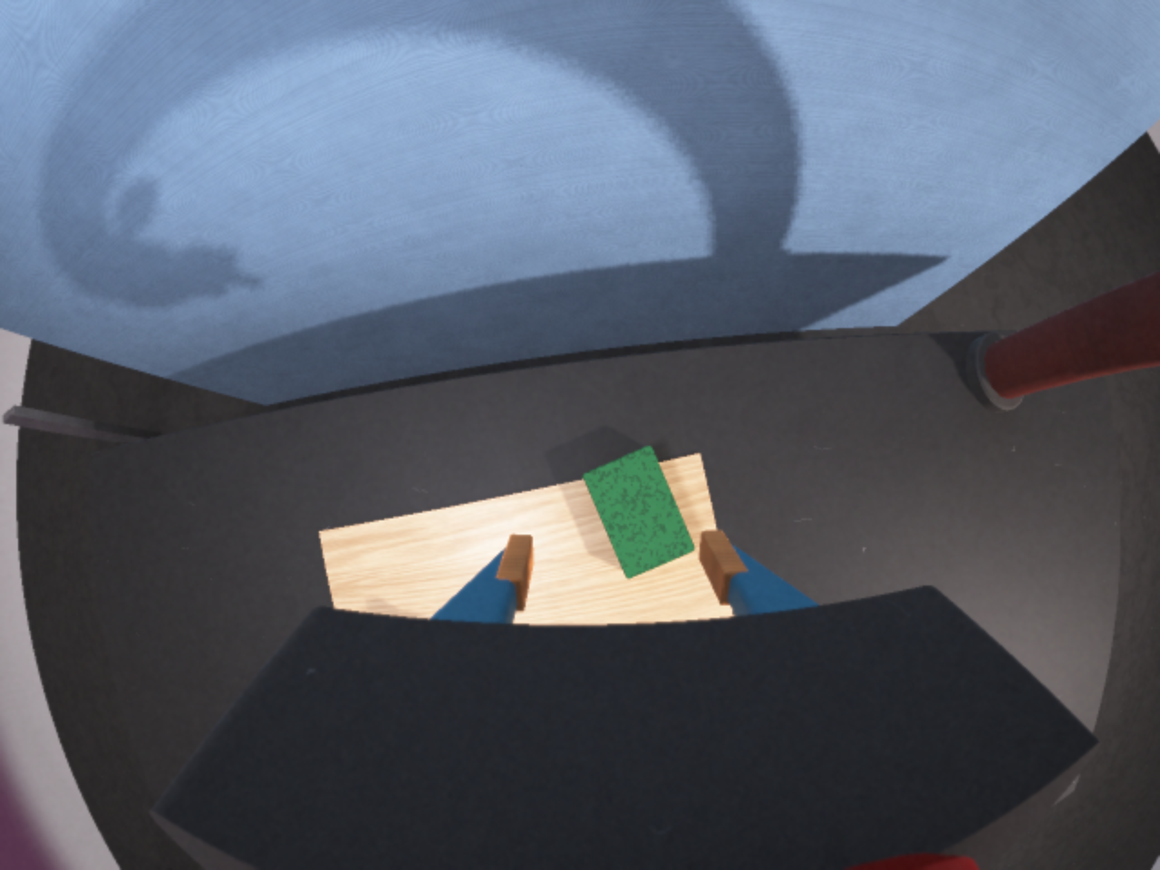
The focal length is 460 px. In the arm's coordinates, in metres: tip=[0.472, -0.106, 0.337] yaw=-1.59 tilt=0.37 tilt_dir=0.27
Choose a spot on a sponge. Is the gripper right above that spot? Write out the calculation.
Sponge: at (638, 512)
Spot straight below the gripper: (629, 512)
Offset right in the picture ≈ 0.008 m
Offset up in the picture ≈ 0.000 m
Picture right, in the arm's axes = (cos(yaw), sin(yaw)) = (cos(-1.59), sin(-1.59)) = (-0.019, -1.000)
Picture up, in the arm's axes = (-sin(yaw), cos(yaw)) = (1.000, -0.019)
Move = offset right · picture right + offset up · picture up = 0.008 · (-0.019, -1.000) + 0.000 · (1.000, -0.019) = (0.000, -0.008) m
New position = tip + move = (0.472, -0.106) + (0.000, -0.008) = (0.472, -0.114) m
Length of the move = √(0.000² + (-0.008)²) = 0.008 m
Lined up (within 0.02 m)? 0.008 < 0.02, so yes
